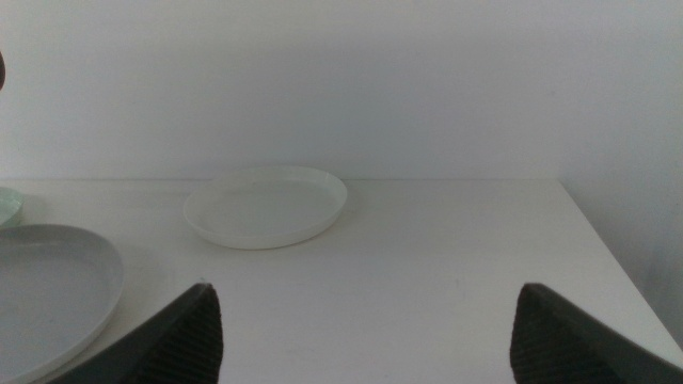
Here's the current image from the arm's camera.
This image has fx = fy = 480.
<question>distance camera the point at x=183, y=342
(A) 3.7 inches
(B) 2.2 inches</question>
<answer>(A)</answer>
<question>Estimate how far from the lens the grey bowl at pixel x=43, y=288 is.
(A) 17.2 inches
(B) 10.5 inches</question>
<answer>(A)</answer>
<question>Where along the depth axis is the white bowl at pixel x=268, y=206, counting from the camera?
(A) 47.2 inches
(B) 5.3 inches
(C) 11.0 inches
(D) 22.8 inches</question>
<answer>(D)</answer>
